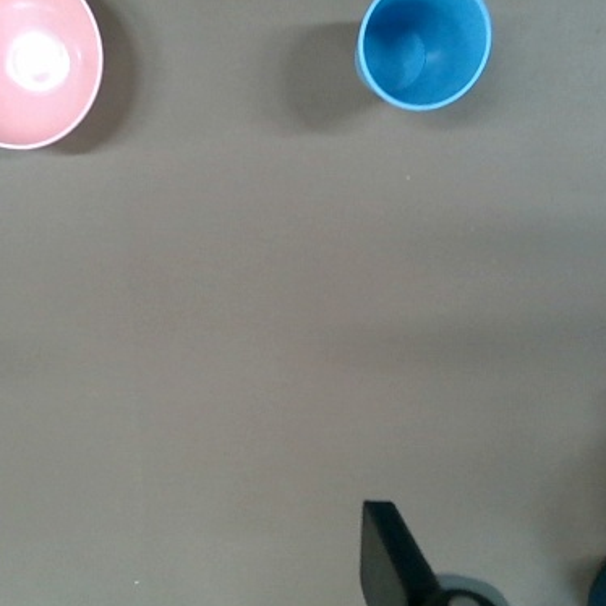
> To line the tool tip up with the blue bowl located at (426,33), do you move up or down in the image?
up
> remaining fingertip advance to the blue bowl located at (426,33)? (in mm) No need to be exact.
334 millimeters
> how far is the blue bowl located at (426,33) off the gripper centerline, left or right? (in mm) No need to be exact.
167 millimeters to the right
